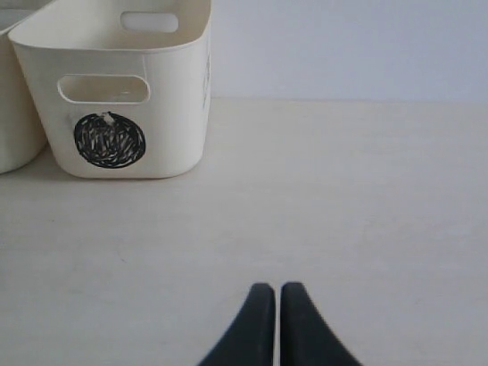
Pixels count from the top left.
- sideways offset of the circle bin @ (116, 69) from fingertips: left: 144 mm
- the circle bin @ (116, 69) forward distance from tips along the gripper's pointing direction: 307 mm
